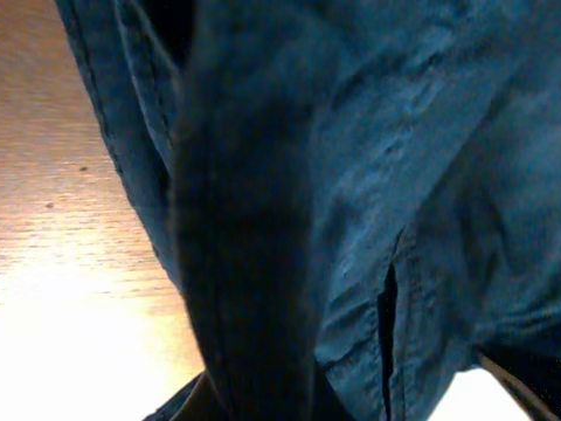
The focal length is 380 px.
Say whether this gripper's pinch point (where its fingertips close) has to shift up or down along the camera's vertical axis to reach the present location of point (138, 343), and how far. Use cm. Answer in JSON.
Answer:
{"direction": "down", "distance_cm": 5.2}

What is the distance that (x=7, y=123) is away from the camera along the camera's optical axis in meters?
0.18

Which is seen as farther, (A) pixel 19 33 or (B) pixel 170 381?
(B) pixel 170 381

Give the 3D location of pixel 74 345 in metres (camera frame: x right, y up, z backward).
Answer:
(-0.134, -0.087, -0.239)

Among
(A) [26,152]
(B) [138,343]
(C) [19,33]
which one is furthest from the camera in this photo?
(B) [138,343]

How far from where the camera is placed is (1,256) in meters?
0.21

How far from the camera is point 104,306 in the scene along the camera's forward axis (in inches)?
8.98

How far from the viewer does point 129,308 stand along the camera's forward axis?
0.23 meters

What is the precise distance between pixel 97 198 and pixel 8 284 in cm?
8.2

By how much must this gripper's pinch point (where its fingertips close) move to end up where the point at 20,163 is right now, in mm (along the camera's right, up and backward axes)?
(-127, 58, -90)

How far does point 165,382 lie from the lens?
0.26 meters

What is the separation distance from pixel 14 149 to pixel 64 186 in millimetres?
28

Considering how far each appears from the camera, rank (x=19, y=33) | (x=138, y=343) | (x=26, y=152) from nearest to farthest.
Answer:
(x=19, y=33)
(x=26, y=152)
(x=138, y=343)

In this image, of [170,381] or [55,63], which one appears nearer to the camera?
[55,63]

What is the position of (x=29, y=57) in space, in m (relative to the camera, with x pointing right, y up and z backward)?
(-0.112, 0.068, -0.164)

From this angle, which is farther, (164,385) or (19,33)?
(164,385)

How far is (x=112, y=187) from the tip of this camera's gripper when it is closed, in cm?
13.8

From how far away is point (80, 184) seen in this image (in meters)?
0.19

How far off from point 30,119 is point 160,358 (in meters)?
0.17

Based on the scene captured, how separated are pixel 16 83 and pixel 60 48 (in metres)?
0.03

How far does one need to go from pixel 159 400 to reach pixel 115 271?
113mm

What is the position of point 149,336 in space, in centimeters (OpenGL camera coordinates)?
(-8.5, -8.1, -24.1)

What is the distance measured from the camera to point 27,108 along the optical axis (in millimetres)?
174

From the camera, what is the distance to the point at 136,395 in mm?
265

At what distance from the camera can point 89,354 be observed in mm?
244
